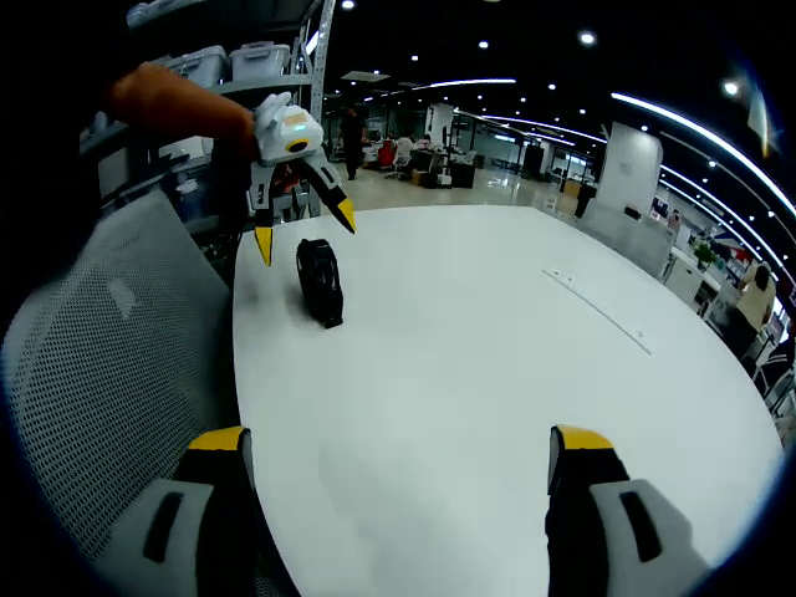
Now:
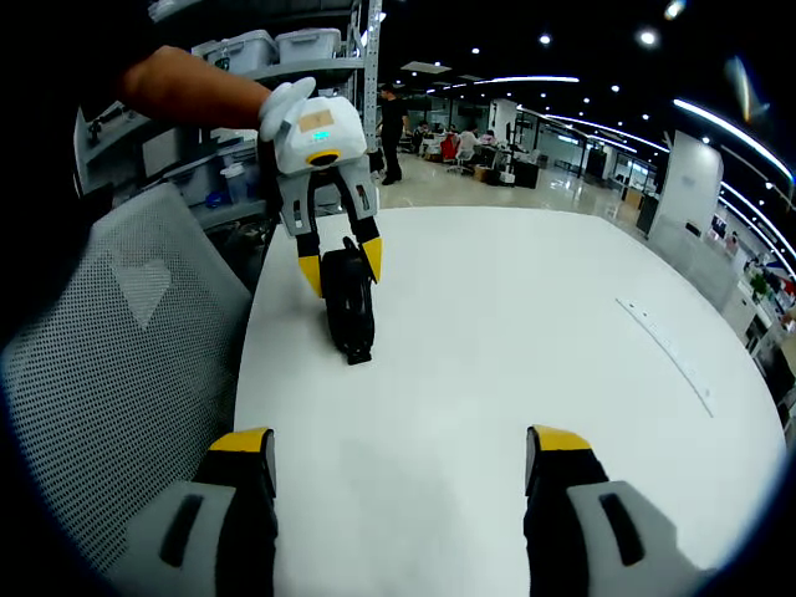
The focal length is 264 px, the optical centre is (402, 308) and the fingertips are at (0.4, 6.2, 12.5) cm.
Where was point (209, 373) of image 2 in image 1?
[194, 372]
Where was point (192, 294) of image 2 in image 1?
[177, 295]
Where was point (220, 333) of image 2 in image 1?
[202, 334]
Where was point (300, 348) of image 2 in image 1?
[276, 341]
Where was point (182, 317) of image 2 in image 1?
[168, 318]
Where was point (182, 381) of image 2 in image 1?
[169, 380]
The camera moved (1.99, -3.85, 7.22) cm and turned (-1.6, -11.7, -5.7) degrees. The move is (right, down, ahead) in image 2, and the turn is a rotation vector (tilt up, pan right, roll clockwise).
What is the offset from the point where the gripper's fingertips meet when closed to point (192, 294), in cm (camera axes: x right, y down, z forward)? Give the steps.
Same point in image 1: (177, 295)
Lens distortion: significant, but it mostly cancels in the depth
Without the rotation = (177, 295) rotated by (1.6, 11.7, 5.7) degrees = (259, 273)
Disparity in x = 259 - 192 = 67 px
Pixels from centre = 259 - 402 = -143 px
Depth = (focal length · move right - pixels from centre · move ahead) / disparity = (264 · 1.99 - (-143) · 7.22) / 67 = (525.36 - (-1032.46)) / 67 = 1557.82 / 67 = 23.3 cm
Right of the camera ≈ -24.3 cm
Down from the camera ≈ -1.6 cm
Offset = (right, down, depth) - fingertips = (-24.3, -1.6, 23.3) - (0.4, 6.2, 12.5) = (-24.7, -7.8, 10.8) cm
If I closed now, would that point be between the fingertips? no
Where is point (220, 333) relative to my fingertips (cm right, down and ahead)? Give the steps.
Same point in image 1: (202, 334)
Lens distortion: too large to triangulate
Estimated depth ≈ 25.5 cm
Right of the camera ≈ -21.3 cm
Down from the camera ≈ 3.0 cm
Offset = (right, down, depth) - fingertips = (-21.3, 3.0, 25.5) - (0.4, 6.2, 12.5) = (-21.7, -3.2, 13.0) cm
If I closed now, would that point be between the fingertips? no
